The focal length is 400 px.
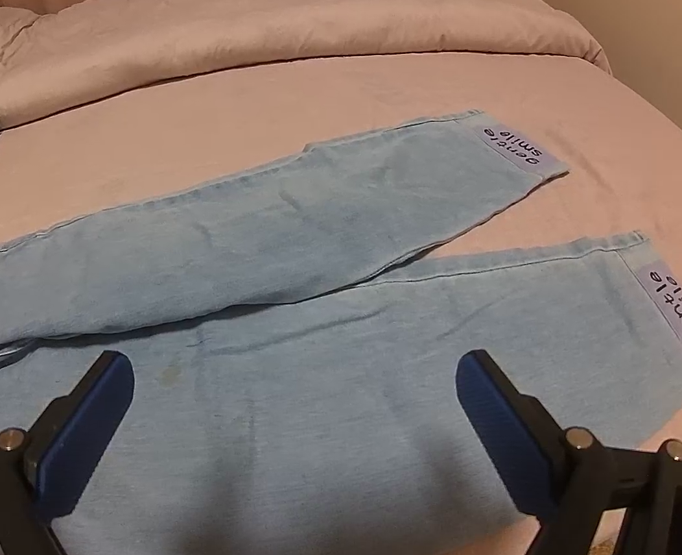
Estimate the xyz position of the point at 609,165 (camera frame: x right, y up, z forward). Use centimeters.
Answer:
(31.5, 11.9, 37.0)

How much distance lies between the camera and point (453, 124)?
416 mm

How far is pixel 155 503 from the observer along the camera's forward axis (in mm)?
175

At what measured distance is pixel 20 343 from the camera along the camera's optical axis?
22.3 centimetres

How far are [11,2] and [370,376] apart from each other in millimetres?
1837

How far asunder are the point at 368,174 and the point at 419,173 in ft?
0.158

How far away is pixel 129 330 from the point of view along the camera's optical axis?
23.9cm

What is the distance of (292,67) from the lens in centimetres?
56.5

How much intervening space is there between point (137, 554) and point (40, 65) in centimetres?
84.1

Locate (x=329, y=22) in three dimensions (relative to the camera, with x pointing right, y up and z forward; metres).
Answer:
(-0.009, 0.412, 0.553)

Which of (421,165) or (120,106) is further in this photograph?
(120,106)

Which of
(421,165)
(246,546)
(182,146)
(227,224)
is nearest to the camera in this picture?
(246,546)

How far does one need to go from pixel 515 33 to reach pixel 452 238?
556 mm

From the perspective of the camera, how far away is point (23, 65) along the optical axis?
610 mm

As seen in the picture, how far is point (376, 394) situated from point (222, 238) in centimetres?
15.4

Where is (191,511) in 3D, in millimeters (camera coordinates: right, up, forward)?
(-74, -126, 174)

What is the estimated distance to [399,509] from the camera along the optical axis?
7.00 inches

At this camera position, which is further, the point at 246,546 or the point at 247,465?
the point at 247,465

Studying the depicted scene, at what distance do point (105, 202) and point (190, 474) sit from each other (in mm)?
295

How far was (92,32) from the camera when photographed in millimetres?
709

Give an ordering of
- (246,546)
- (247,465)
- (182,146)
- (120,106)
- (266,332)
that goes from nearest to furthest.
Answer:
(246,546)
(247,465)
(266,332)
(182,146)
(120,106)

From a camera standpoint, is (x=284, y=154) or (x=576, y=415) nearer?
(x=576, y=415)

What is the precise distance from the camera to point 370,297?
0.871 ft
